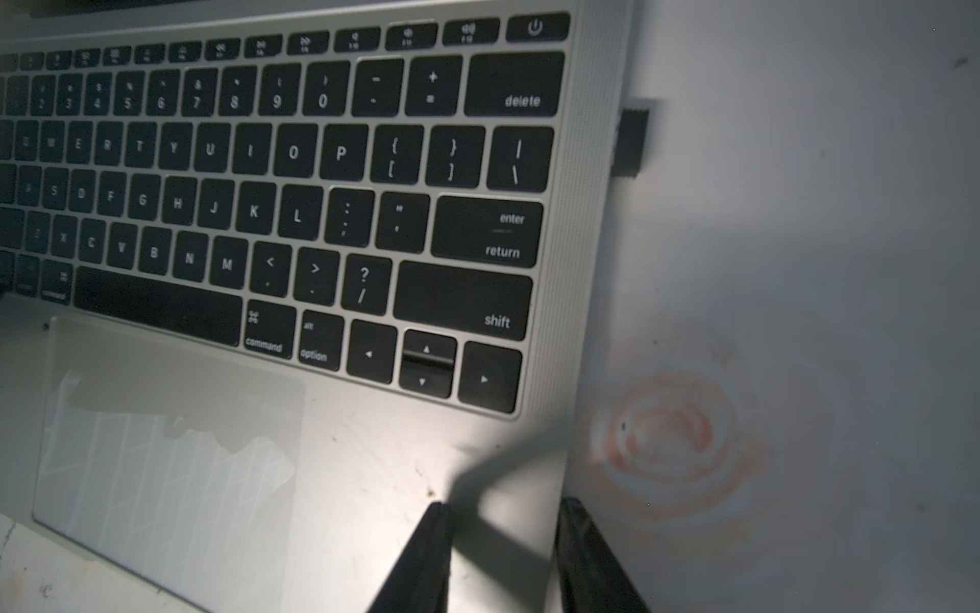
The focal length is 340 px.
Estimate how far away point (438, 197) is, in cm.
10.2
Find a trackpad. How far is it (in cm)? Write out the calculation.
Position in the image: (171, 439)
Edge pixels: (152, 582), (180, 340)
Size in the image = √((180 − 152)² + (582 − 340)²) = 244 px
Real size ≈ 9.2 cm
Depth = focal length × real size / size in the image = 340 × 9.2 / 244 = 12.8 cm
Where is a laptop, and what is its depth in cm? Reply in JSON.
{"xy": [304, 188], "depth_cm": 11.6}
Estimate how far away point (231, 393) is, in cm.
12.5
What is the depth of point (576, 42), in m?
0.09
